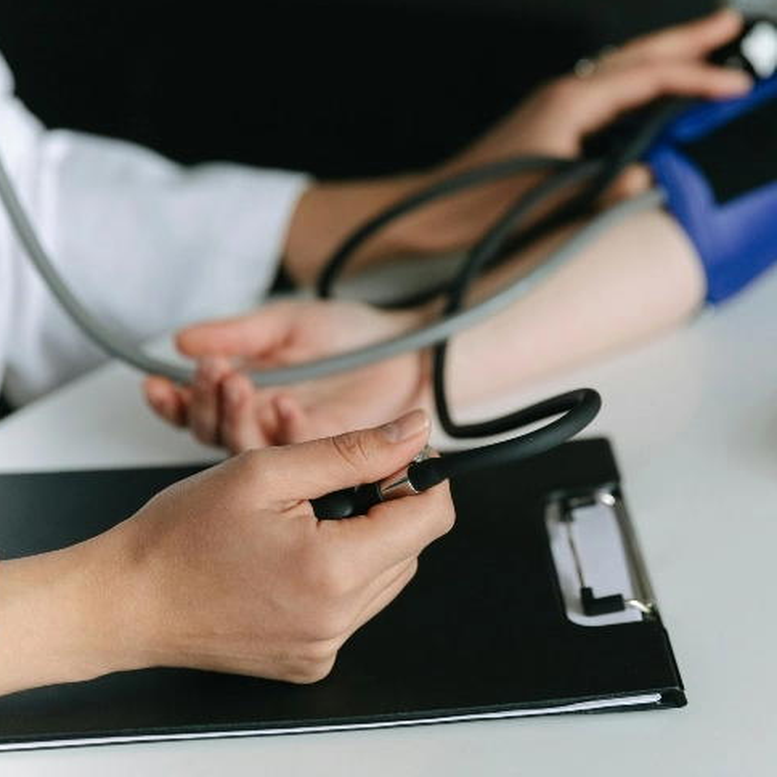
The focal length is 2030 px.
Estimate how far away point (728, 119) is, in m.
0.999
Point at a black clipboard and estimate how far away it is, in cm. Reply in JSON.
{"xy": [378, 671], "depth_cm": 75.1}
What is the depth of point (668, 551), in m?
0.810
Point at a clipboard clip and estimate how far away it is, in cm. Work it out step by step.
Pixel: (599, 557)
Edges: (575, 492), (622, 622)
Span in pixels = √((622 - 575)² + (622 - 492)²) = 138 px
True span ≈ 5.4 cm
Depth = focal length × true span / span in pixels = 2030 × 5.4 / 138 = 79.4 cm
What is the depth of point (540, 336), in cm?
95.0
